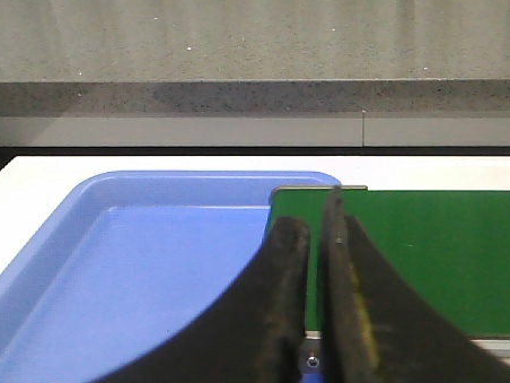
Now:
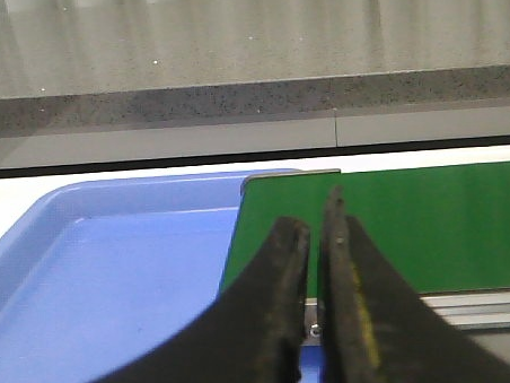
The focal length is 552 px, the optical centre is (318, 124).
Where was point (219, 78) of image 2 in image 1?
[251, 73]
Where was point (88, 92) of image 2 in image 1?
[124, 79]
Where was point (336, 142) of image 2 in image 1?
[363, 142]
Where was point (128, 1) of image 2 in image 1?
out of view
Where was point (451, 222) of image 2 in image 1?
[473, 257]
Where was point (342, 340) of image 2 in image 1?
on the gripper
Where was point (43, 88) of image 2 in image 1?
[80, 72]
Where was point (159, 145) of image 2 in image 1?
[190, 134]
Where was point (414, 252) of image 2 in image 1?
[435, 288]
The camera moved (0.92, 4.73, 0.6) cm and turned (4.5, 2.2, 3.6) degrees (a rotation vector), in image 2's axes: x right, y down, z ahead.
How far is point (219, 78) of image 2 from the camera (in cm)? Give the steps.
In image 1: (251, 73)
Lens distortion: small
Corrected for the turn = (251, 73) rotated by (-4.5, -2.2, -3.6) degrees = (228, 121)
Disparity in y = 121 - 78 = 43 px
Pixels from centre = 121 - 124 = -3 px
Depth = (focal length * move down - pixels from centre * move ahead) / disparity = (552 * 4.73 - (-3) * 0.6) / 43 = (2610.96 - (-1.8)) / 43 = 2612.76 / 43 = 60.8 cm
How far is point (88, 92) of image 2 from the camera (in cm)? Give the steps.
In image 1: (124, 79)
Lens distortion: small
Corrected for the turn = (124, 79) rotated by (-4.5, -2.2, -3.6) degrees = (99, 135)
Disparity in y = 135 - 92 = 43 px
Pixels from centre = 135 - 124 = 11 px
Depth = (focal length * move down - pixels from centre * move ahead) / disparity = (552 * 4.73 - 11 * 0.6) / 43 = (2610.96 - 6.6) / 43 = 2604.36 / 43 = 60.6 cm
